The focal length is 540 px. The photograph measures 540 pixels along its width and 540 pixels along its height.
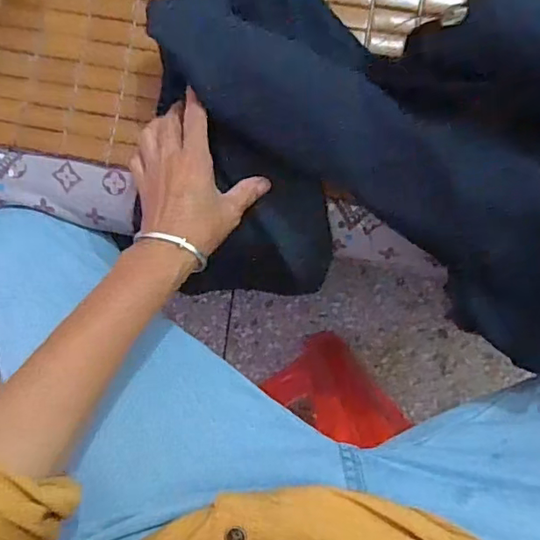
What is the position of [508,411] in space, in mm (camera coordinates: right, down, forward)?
(190, 116, 451)

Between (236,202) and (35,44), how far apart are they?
244 millimetres

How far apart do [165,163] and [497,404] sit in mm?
333

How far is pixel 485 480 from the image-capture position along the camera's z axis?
0.40 meters

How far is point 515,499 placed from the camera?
0.38 metres

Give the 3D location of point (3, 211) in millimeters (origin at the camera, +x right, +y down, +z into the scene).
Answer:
(-242, -52, 470)

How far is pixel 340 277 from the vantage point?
911 mm

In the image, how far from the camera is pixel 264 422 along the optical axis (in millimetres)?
414

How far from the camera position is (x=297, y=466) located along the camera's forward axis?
1.288ft

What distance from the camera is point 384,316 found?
0.91 metres

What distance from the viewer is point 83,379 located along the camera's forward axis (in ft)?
1.08

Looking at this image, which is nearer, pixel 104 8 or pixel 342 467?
pixel 342 467

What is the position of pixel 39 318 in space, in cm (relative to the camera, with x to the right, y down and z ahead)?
(-19.6, 4.1, 43.9)

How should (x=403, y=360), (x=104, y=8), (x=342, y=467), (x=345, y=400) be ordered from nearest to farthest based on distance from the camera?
(x=342, y=467)
(x=104, y=8)
(x=345, y=400)
(x=403, y=360)

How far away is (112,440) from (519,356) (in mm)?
312

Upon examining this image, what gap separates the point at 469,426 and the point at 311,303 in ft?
1.60

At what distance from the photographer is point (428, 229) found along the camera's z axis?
1.401ft

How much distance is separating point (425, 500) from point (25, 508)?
0.26m

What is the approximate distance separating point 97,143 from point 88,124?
0.02 meters

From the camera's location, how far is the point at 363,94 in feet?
1.32

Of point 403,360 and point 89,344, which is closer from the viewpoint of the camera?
point 89,344

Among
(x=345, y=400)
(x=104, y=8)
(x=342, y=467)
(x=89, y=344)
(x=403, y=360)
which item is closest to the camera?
(x=89, y=344)

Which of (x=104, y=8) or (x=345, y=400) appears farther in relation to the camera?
(x=345, y=400)
